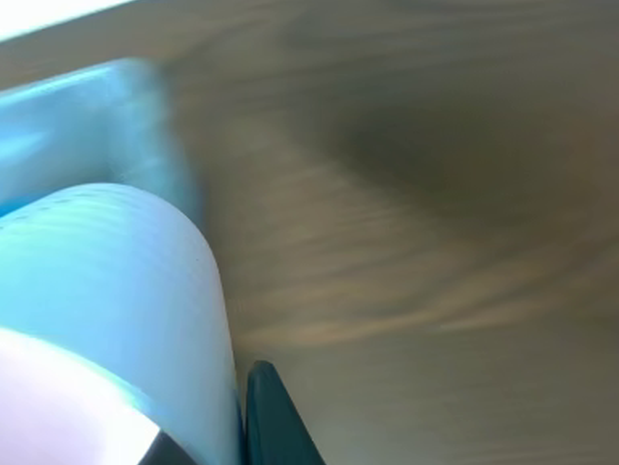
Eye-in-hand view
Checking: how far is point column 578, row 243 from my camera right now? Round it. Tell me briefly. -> Around 37 cm.
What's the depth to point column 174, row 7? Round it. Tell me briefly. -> Somewhere near 48 cm.
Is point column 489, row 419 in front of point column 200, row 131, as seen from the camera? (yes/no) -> yes
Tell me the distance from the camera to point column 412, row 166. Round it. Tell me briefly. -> Approximately 40 cm.
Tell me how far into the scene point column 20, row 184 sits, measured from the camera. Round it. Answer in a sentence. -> That's 44 cm.
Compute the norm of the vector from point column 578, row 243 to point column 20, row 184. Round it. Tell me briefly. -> About 45 cm, straight-line.
